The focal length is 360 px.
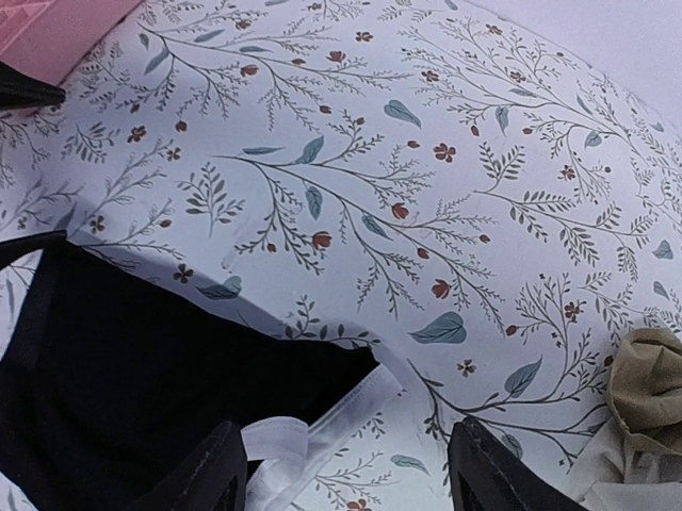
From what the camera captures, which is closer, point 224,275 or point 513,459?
point 513,459

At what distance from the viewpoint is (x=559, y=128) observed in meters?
0.264

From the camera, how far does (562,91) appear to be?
282 millimetres

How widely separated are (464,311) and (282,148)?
6.29 inches

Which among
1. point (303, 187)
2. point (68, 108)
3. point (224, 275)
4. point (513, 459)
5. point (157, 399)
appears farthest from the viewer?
point (68, 108)

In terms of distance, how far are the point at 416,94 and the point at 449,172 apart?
76mm

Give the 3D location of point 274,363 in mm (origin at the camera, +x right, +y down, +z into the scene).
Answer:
(-35, 56, 177)

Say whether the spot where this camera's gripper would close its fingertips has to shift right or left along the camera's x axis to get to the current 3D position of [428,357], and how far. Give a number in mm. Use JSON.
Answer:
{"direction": "right", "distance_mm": 48}

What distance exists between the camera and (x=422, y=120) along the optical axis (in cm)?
25.5

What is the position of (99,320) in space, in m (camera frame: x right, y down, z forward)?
(-0.147, 0.041, 0.183)

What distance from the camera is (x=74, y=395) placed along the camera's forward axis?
0.169 meters

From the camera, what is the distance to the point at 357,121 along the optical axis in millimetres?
251

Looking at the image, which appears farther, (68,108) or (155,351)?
(68,108)

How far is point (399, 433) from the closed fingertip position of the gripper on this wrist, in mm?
104

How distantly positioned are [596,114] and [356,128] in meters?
0.242

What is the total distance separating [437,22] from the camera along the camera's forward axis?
30.4 cm

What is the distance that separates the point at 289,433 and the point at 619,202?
299 millimetres

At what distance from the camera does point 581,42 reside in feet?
0.961

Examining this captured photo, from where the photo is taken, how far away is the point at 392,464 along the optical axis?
0.175m

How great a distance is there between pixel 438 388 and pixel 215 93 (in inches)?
10.45

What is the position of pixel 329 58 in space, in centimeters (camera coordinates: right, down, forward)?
(-1.1, -16.4, 27.6)

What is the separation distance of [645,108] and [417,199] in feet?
1.083

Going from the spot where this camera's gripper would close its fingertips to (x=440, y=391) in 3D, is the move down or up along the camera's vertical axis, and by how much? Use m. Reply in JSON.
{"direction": "down", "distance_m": 0.026}

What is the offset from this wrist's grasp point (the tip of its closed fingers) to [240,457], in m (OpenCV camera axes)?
(-0.032, 0.008, -0.001)

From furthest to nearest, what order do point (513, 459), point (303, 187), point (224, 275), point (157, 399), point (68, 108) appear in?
point (68, 108)
point (303, 187)
point (224, 275)
point (157, 399)
point (513, 459)

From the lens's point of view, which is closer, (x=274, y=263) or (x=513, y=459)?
(x=513, y=459)

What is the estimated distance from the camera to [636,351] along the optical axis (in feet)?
0.607
